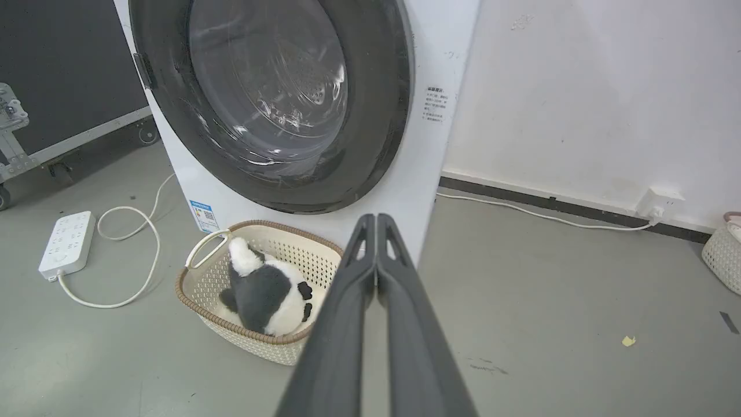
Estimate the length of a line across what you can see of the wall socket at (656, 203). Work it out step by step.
Real span ≈ 11.9 cm
Edge pixels: (640, 200), (681, 209)
Apparent span = √((681 - 640)² + (209 - 200)²) = 42 px
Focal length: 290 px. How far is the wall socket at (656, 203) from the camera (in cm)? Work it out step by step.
Depth = focal length · real span / apparent span = 290 · 11.9 / 42 = 82.2 cm
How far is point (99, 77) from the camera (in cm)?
96.8
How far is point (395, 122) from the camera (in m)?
0.380
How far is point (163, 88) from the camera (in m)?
0.504
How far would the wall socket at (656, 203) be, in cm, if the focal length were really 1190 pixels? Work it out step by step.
Depth = focal length · real span / apparent span = 1190 · 11.9 / 42 = 337.2 cm
